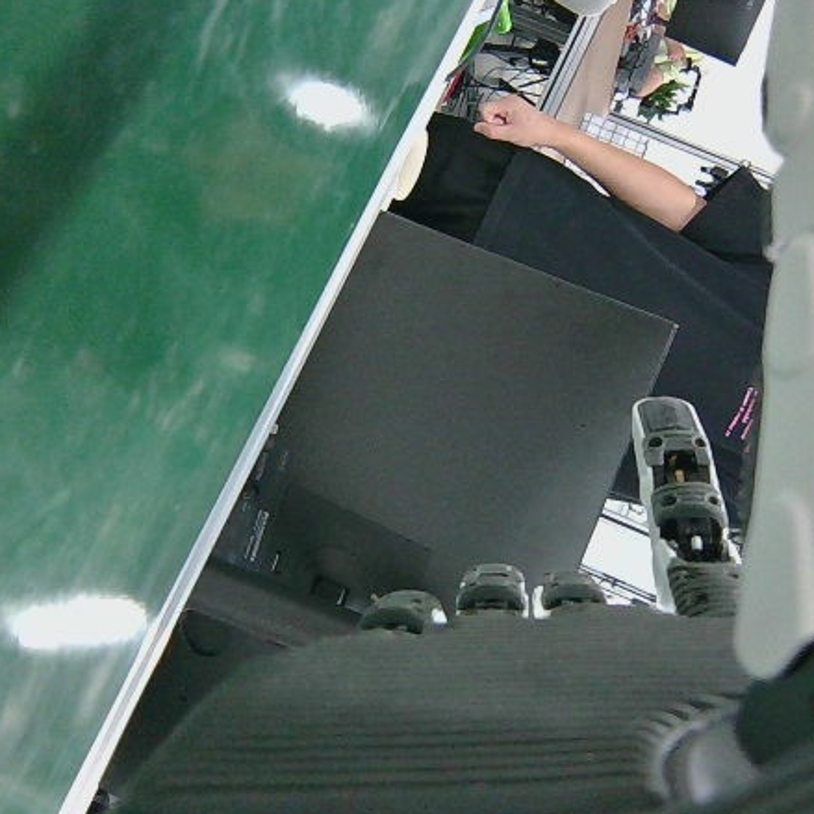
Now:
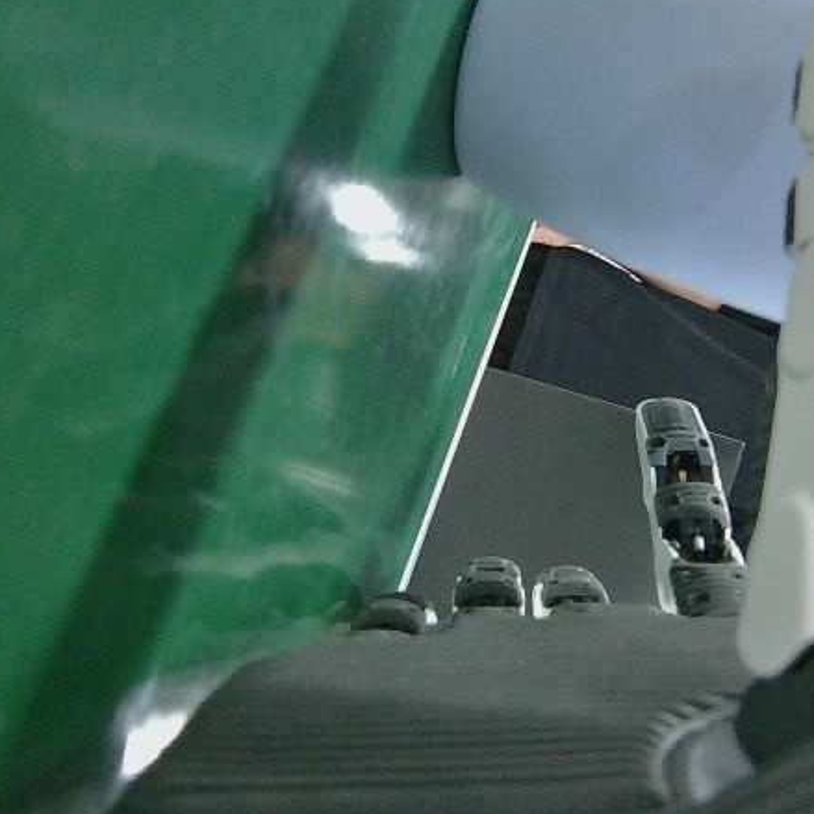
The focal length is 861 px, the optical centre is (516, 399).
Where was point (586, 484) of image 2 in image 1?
[518, 351]
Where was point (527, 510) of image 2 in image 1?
[457, 373]
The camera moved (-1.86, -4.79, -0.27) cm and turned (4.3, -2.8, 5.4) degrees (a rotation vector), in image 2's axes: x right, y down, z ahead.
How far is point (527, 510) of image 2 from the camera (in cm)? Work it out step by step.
In image 1: (457, 373)
Lens distortion: small
Corrected for the turn = (457, 373) rotated by (-4.3, 2.8, -5.4) degrees = (500, 441)
Parallax in y = 441 − 510 = -69 px
Pixels from centre = 441 − 399 = 42 px
Depth = (focal length × move down − pixels from centre × move ahead) / parallax = (861 × (-4.79) − 42 × (-0.27)) / (-69) = (-4124.19 − (-11.34)) / (-69) = -4112.85 / (-69) = 59.6 cm
